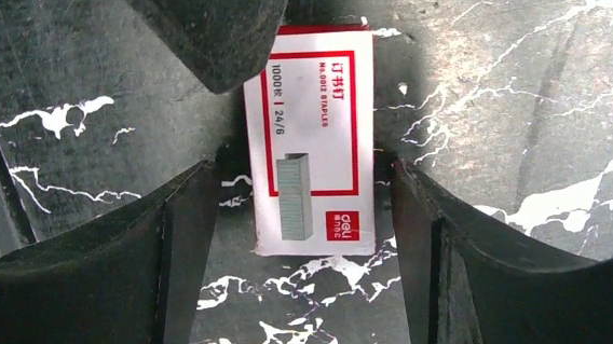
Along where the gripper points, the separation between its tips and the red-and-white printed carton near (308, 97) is 9 millimetres.
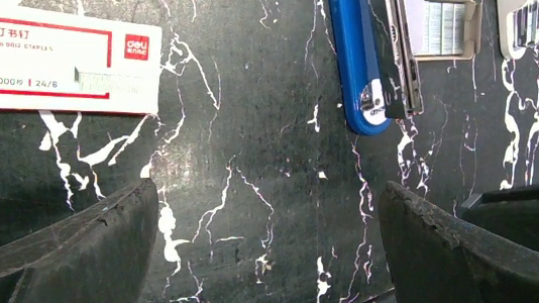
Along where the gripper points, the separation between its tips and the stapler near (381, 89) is 102 millimetres.
